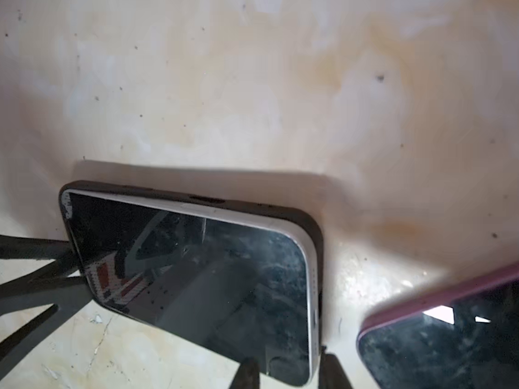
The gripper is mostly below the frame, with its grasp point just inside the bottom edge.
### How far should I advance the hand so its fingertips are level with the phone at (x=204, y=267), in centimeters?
~4.7 cm

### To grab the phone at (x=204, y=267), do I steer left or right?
Left

